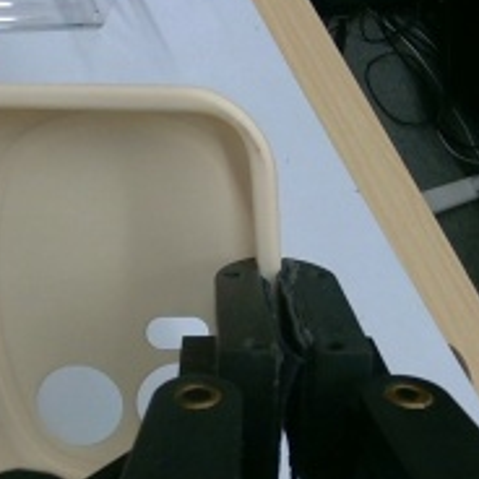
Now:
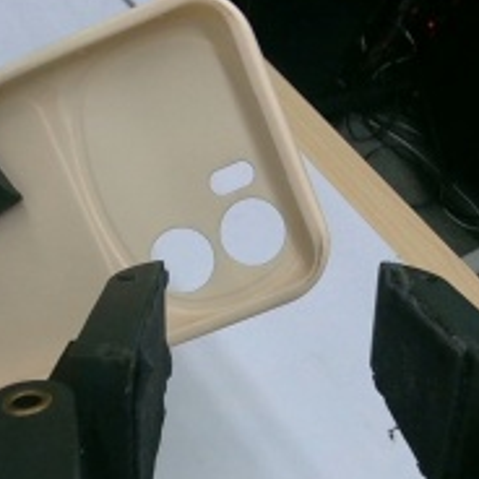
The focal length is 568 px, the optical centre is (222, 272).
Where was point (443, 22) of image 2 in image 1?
out of view
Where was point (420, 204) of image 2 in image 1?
[414, 122]
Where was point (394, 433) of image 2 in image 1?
hidden
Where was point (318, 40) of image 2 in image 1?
out of view
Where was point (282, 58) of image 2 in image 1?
out of view
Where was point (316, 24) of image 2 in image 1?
out of view
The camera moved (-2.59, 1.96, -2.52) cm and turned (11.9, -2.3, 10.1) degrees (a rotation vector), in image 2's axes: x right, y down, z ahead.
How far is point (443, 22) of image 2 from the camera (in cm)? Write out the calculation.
Same point in image 1: out of view, so can't triangulate
Depth ~ 182.9 cm
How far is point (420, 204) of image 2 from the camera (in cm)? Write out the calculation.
Same point in image 1: (414, 122)
Lens distortion: small
Without the rotation = (414, 122) rotated by (-11.9, 2.3, -10.1) degrees = (413, 209)
Shift in x = 413 - 420 = -7 px, too small to triangulate
Depth ~ 171.1 cm
